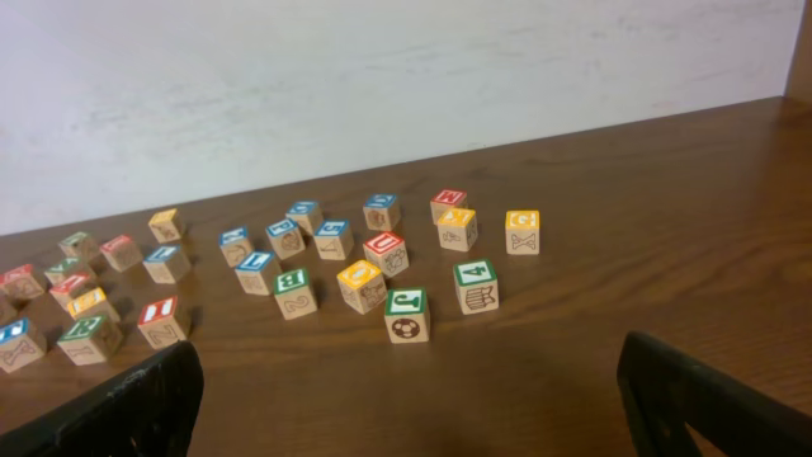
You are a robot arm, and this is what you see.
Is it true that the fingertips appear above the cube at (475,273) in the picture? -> no
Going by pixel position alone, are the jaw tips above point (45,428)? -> yes
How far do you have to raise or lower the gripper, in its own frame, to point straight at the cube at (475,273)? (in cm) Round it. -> down: 10
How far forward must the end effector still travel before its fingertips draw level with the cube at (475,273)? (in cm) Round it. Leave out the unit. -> 21
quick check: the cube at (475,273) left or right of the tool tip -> right
